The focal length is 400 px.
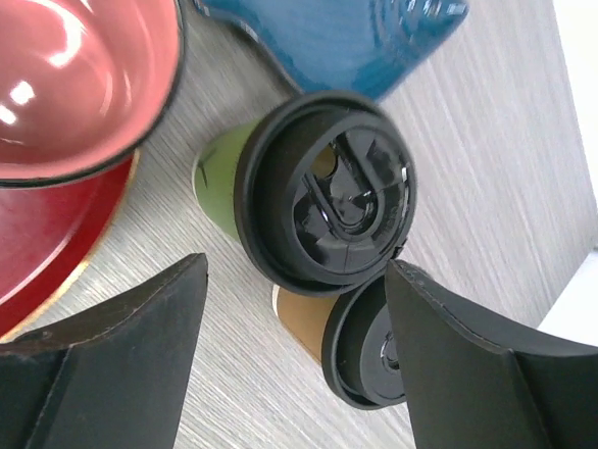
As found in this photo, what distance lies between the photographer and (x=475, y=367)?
0.075m

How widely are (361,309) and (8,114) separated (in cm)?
19.8

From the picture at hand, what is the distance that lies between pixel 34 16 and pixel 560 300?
63.2cm

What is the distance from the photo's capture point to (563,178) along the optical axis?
0.483 meters

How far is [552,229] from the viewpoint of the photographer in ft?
1.612

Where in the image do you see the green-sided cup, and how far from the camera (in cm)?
(326, 201), 15.7 cm

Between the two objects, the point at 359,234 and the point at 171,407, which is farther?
the point at 359,234

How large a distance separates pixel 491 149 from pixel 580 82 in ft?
0.608

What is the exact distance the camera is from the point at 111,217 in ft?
0.678

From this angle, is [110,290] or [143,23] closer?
[143,23]

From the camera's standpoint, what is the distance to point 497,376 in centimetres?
6.6

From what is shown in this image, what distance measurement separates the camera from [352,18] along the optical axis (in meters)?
0.271

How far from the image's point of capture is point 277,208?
14.6cm

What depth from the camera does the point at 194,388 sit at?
27.4 centimetres

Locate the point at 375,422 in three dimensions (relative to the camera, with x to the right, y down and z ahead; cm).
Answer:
(7.2, 18.9, 37.9)

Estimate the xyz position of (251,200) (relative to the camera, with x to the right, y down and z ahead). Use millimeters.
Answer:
(-18, -9, 150)

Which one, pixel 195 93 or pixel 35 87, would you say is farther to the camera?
pixel 195 93

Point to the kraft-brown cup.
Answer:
[367, 348]

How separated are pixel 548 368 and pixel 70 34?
228 millimetres
